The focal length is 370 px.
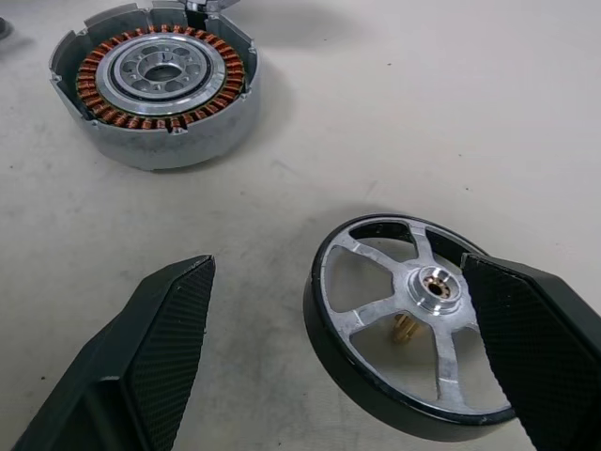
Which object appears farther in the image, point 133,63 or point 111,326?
point 133,63

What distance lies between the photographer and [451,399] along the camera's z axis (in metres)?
0.099

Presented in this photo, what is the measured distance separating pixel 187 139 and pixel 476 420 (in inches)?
5.51

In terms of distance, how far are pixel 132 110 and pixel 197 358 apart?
0.377ft

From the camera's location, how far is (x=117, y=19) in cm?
18.2

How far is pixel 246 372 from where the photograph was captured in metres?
0.123

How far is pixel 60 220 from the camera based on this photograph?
149mm

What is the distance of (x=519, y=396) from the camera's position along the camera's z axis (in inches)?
2.93

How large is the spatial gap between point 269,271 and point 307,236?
23 millimetres

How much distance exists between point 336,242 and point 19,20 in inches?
8.85

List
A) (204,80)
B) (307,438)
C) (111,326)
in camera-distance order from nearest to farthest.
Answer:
(111,326), (307,438), (204,80)

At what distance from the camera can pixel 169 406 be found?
6.9 cm

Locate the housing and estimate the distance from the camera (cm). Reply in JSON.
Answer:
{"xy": [155, 80], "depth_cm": 17.1}

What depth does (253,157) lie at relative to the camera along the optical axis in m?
0.176

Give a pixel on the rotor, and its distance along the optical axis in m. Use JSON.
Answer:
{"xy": [413, 318], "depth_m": 0.116}

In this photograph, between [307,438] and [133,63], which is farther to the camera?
[133,63]

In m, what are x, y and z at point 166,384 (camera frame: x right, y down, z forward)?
(-0.024, 0.029, 0.068)

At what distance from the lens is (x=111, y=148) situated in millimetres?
156

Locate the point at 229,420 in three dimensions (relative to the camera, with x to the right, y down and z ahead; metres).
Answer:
(-0.021, 0.061, 0.115)
